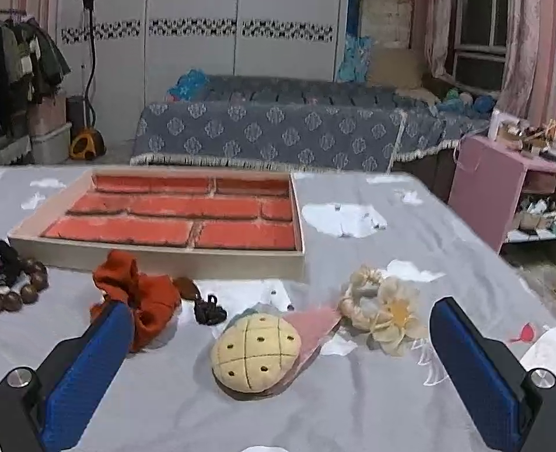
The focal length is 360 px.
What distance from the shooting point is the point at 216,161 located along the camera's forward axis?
1.649 m

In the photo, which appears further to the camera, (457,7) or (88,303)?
(457,7)

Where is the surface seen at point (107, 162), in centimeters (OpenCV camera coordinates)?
(-150.5, -53.9, 288.7)

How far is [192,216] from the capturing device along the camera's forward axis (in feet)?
1.540

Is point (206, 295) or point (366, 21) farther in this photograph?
point (366, 21)

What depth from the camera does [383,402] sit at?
220 mm

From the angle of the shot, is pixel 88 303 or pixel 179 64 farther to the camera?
pixel 179 64

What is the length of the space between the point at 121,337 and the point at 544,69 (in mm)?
2677

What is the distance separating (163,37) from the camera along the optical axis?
3082mm

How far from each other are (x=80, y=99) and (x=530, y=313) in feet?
11.739

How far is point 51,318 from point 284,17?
357.0 centimetres

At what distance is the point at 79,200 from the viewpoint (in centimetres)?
49.1

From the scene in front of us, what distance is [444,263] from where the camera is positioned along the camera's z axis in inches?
14.95

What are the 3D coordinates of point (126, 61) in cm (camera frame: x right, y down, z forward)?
(-153.9, -163.9, 313.2)

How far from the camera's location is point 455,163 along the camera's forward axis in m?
1.799

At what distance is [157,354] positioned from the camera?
0.834ft

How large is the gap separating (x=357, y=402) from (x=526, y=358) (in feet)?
0.515
